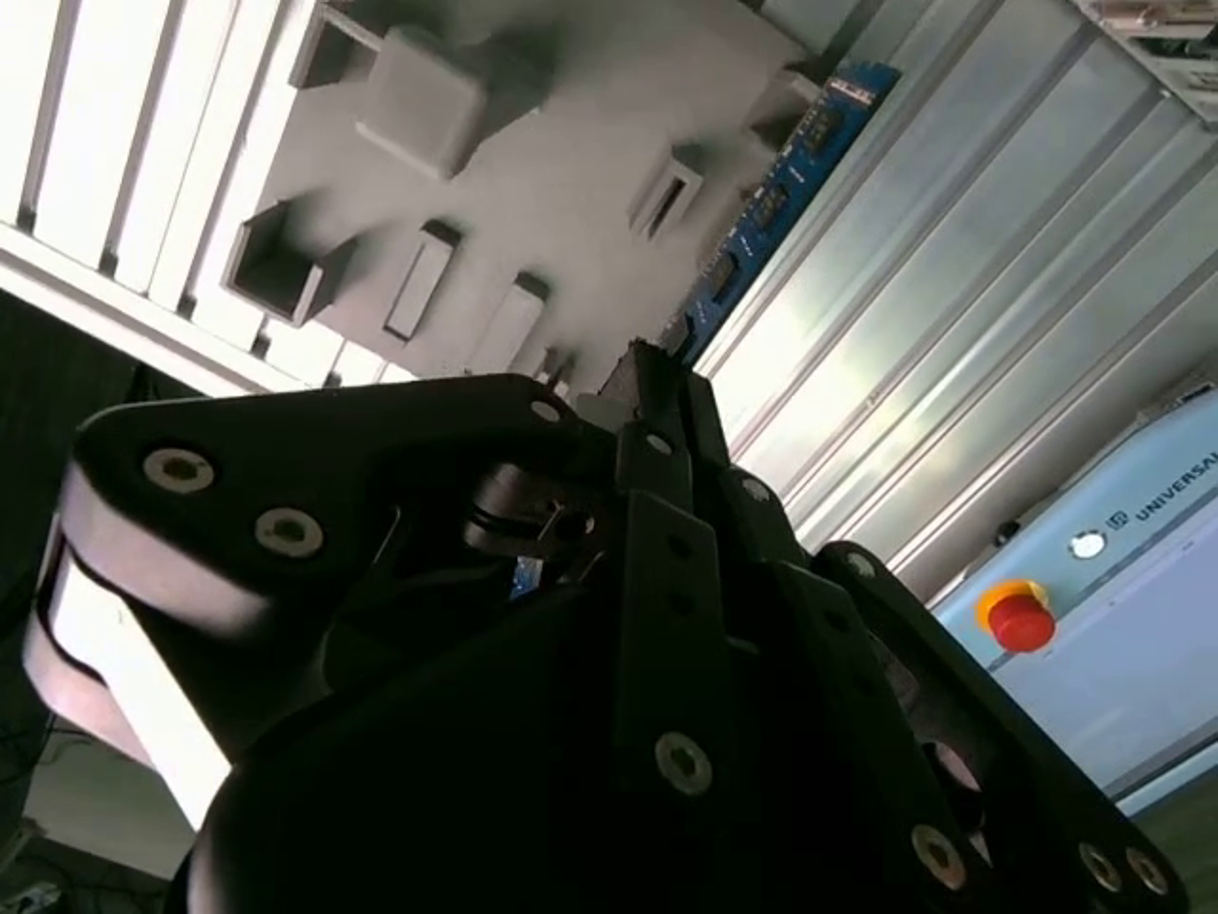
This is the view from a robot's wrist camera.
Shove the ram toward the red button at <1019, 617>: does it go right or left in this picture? right
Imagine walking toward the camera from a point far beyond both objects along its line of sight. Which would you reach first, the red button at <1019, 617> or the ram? the red button
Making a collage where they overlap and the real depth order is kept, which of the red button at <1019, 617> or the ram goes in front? the ram
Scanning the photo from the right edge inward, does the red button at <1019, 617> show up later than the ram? no
